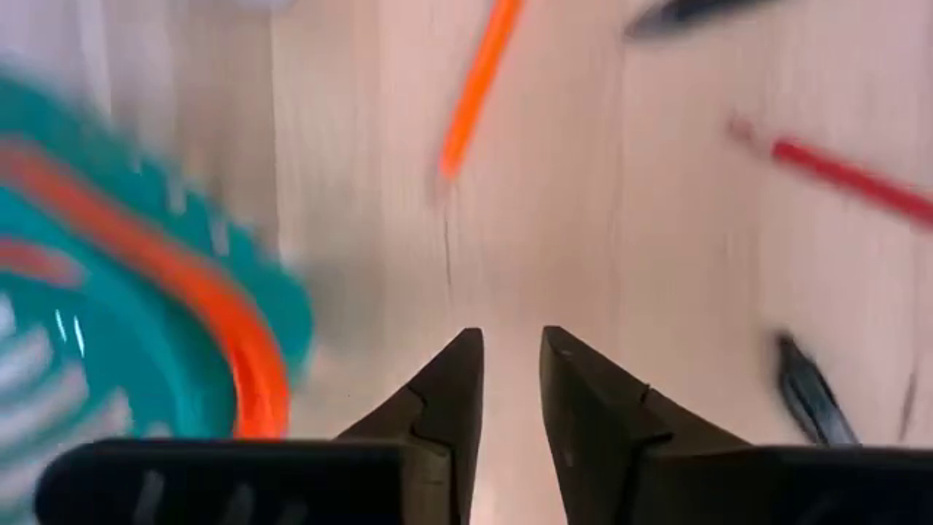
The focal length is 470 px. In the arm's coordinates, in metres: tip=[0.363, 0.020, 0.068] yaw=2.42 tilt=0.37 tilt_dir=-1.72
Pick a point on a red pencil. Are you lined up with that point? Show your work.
Red pencil: pixel (824, 166)
Going straight down, the gripper lands at: (537, 309)
Gap right in the image ≈ 0.095 m
Gap up in the image ≈ 0.051 m
Image right, in the arm's axes = (cos(yaw), sin(yaw)) = (cos(2.42), sin(2.42)) = (-0.751, 0.661)
Image up, in the arm's axes = (-sin(yaw), cos(yaw)) = (-0.661, -0.751)
Move = gap right × image right + gap up × image up = 0.095 × (-0.751, 0.661) + 0.051 × (-0.661, -0.751) = (-0.105, 0.024) m
Goal = tip + move = (0.363, 0.020) + (-0.105, 0.024) = (0.258, 0.044) m
Distance to move = √((-0.105)² + 0.024²) = 0.108 m
Lined up (within 0.02 m)? 0.108 ≥ 0.02, so no
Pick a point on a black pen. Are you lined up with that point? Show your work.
Black pen: pixel (662, 21)
Going straight down, the gripper lands at: (537, 309)
Gap right in the image ≈ 0.043 m
Gap up in the image ≈ 0.101 m
Image right, in the arm's axes = (cos(yaw), sin(yaw)) = (cos(2.42), sin(2.42)) = (-0.751, 0.661)
Image up, in the arm's axes = (-sin(yaw), cos(yaw)) = (-0.661, -0.751)
Move = gap right × image right + gap up × image up = 0.043 × (-0.751, 0.661) + 0.101 × (-0.661, -0.751) = (-0.099, -0.047) m
Goal = tip + move = (0.363, 0.020) + (-0.099, -0.047) = (0.264, -0.027) m
Distance to move = √((-0.099)² + (-0.047)²) = 0.110 m
Lined up (within 0.02 m)? 0.110 ≥ 0.02, so no
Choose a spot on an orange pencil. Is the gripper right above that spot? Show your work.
Orange pencil: pixel (452, 152)
Going straight down, the gripper lands at: (537, 309)
Gap right in the image ≈ -0.033 m
Gap up in the image ≈ 0.060 m
Image right, in the arm's axes = (cos(yaw), sin(yaw)) = (cos(2.42), sin(2.42)) = (-0.751, 0.661)
Image up, in the arm's axes = (-sin(yaw), cos(yaw)) = (-0.661, -0.751)
Move = gap right × image right + gap up × image up = -0.033 × (-0.751, 0.661) + 0.060 × (-0.661, -0.751) = (-0.015, -0.067) m
Goal = tip + move = (0.363, 0.020) + (-0.015, -0.067) = (0.348, -0.047) m
Distance to move = √((-0.015)² + (-0.067)²) = 0.069 m
Lined up (within 0.02 m)? 0.069 ≥ 0.02, so no
